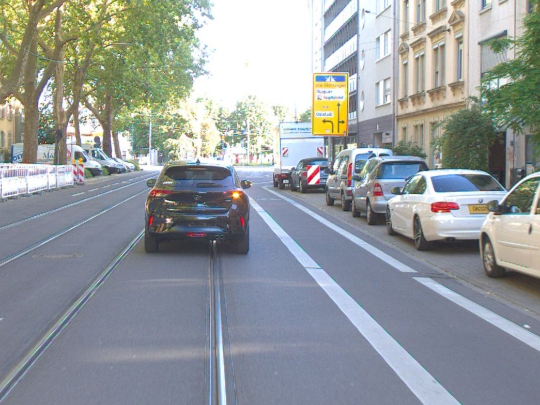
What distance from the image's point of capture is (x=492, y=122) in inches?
1102

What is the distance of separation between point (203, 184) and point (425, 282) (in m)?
3.80

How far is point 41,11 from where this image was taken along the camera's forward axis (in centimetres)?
4032

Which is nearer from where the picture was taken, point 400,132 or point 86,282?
point 86,282

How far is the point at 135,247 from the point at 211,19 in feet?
120

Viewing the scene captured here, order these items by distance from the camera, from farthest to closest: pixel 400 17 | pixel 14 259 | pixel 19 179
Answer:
pixel 400 17, pixel 19 179, pixel 14 259

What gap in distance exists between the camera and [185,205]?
12.6 meters

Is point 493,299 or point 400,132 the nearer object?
point 493,299

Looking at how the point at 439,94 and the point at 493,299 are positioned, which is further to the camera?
the point at 439,94

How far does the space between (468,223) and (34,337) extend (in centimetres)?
903

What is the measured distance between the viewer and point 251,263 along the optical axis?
39.7ft

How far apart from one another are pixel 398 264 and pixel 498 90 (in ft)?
49.7

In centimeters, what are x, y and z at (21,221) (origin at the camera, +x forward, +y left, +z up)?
(1915, 575, -42)

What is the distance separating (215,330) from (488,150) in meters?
27.5

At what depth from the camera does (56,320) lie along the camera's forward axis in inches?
305

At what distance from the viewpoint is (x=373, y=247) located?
15.1 metres

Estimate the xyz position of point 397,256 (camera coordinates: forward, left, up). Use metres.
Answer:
(13.87, -2.09, -0.85)

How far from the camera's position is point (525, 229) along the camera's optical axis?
34.6 feet

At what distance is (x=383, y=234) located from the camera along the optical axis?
17.8 metres

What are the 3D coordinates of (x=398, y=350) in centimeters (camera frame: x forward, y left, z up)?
(679, -102, -112)

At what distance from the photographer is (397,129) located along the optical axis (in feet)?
158

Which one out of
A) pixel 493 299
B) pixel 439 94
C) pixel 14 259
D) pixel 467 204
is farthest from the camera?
pixel 439 94

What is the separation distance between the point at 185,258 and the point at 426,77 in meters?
31.3
